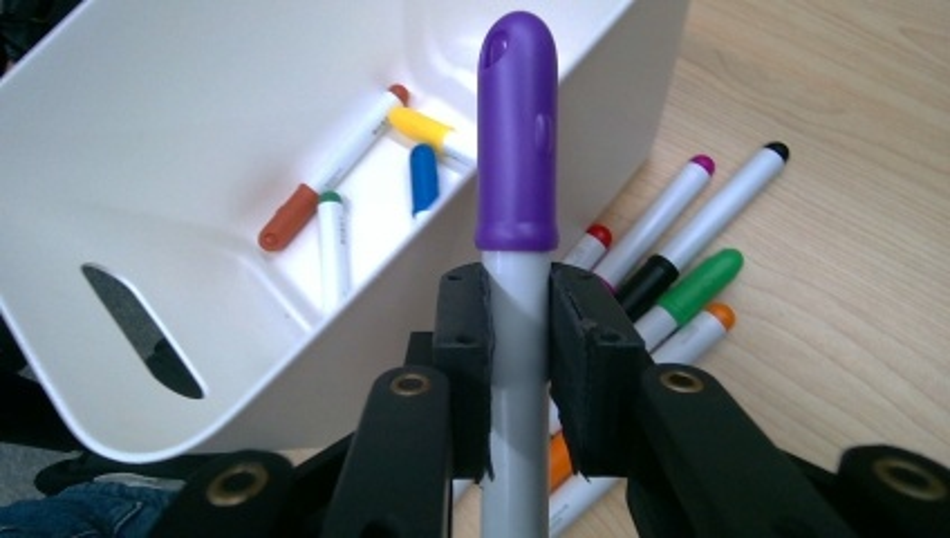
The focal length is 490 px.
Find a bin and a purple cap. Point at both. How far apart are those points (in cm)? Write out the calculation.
Bin: at (169, 158), depth ≈ 24.4 cm
Purple cap: at (516, 144), depth ≈ 9.4 cm
Offset in the image plane ≈ 16.5 cm
Depth offset = 24.4 − 9.4 = 15.0 cm
Distance = √(offset in the image plane² + depth offset²) = √(16.5² + 15.0²) = 22.3 cm
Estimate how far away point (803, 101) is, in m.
0.265
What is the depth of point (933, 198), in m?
0.235
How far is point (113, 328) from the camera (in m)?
0.176
